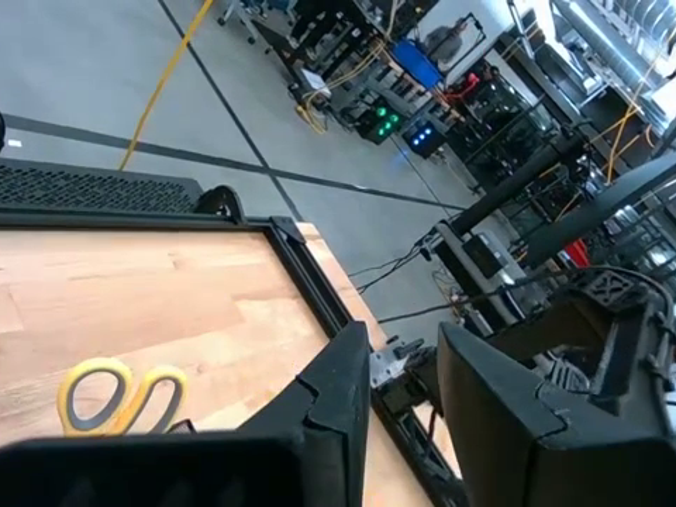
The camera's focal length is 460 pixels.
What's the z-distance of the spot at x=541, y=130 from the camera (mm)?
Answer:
4554 mm
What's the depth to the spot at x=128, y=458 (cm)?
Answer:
3.6 cm
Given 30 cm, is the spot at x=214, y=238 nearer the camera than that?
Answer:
no
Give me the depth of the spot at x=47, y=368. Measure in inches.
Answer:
16.4 in
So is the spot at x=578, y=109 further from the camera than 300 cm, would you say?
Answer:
yes
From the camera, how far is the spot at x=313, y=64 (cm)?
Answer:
461.2 cm
